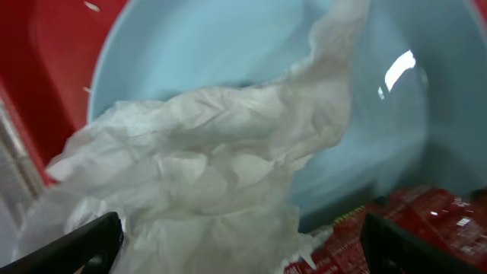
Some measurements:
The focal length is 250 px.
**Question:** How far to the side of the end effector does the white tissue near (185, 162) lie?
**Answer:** 27 mm to the left.

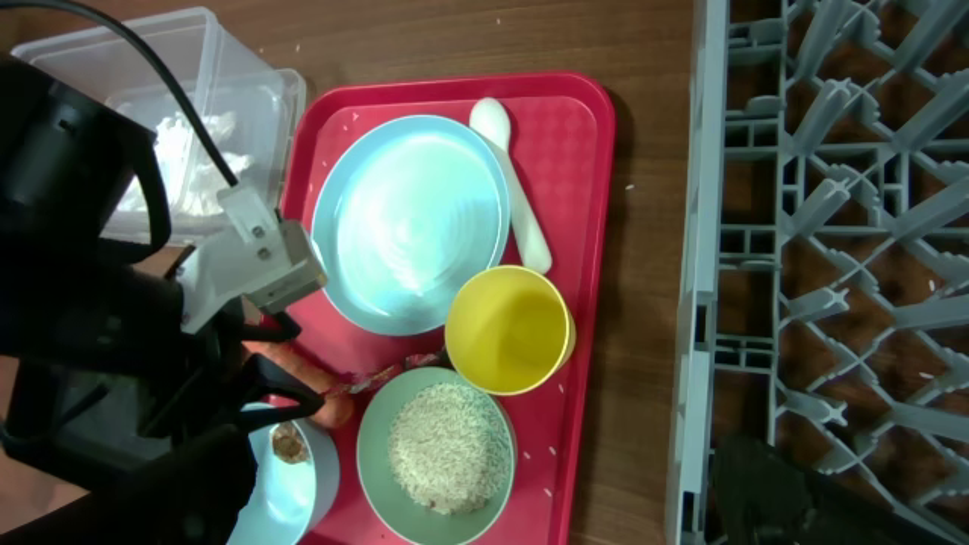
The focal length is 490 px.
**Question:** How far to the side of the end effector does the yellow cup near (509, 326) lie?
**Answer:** 21 mm to the right.

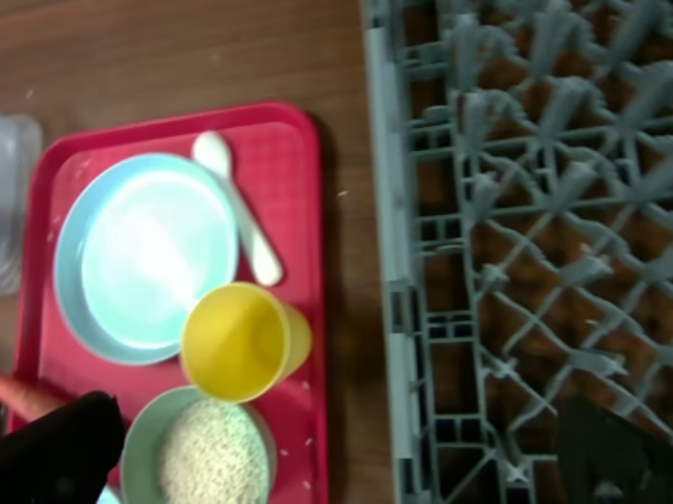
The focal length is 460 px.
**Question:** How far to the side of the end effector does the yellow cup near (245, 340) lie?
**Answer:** 71 mm to the left.

